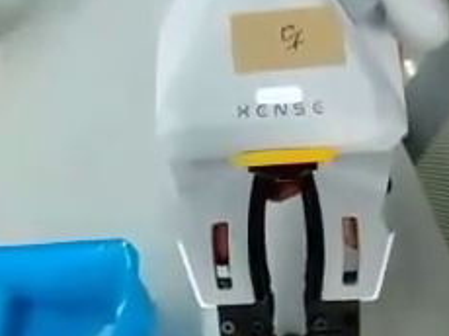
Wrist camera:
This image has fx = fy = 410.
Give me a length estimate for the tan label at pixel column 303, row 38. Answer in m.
The actual length of the tan label at pixel column 303, row 38 is close to 0.024 metres.

